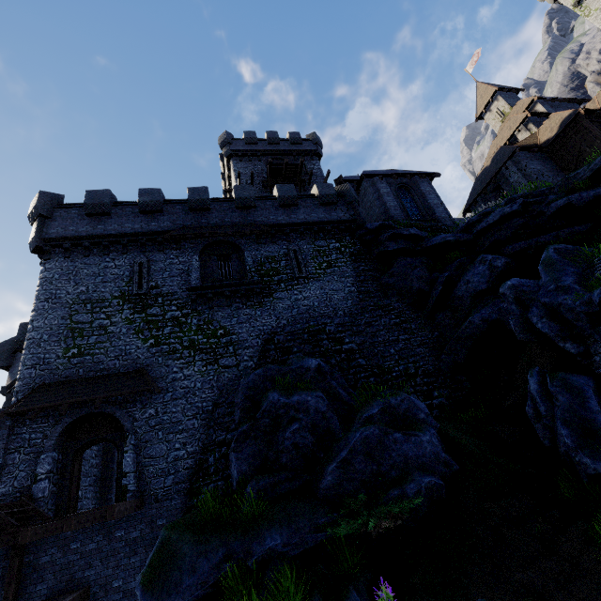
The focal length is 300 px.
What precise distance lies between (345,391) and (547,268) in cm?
983

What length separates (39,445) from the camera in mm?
12695

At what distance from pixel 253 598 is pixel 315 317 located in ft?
41.4

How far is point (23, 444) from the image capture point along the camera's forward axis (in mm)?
12633

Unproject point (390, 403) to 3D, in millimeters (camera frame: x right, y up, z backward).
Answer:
(3458, -3965, -11586)

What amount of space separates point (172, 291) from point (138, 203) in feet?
21.4

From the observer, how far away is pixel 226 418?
1374cm

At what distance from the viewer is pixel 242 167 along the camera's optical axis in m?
31.6

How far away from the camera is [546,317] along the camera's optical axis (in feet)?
35.8

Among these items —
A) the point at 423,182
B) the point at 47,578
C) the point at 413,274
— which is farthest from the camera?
the point at 423,182

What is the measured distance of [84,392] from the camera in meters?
13.5

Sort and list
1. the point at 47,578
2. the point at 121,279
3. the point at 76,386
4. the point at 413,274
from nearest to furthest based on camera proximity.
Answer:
the point at 47,578, the point at 76,386, the point at 121,279, the point at 413,274

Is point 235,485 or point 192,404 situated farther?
point 192,404

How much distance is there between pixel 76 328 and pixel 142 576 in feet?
38.5

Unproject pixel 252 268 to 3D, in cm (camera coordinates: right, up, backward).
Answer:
(-298, 200, -1853)

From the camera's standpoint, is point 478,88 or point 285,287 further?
point 478,88

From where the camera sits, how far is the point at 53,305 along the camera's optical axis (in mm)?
15742

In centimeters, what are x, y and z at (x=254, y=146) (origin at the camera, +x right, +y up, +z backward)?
(-510, 1693, -3294)

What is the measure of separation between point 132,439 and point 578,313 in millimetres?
17125

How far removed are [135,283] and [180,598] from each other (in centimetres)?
1418

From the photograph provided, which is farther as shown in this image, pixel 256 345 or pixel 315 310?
pixel 315 310

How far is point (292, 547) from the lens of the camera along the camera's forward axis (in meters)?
7.83

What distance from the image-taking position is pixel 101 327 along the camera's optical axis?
1555 cm
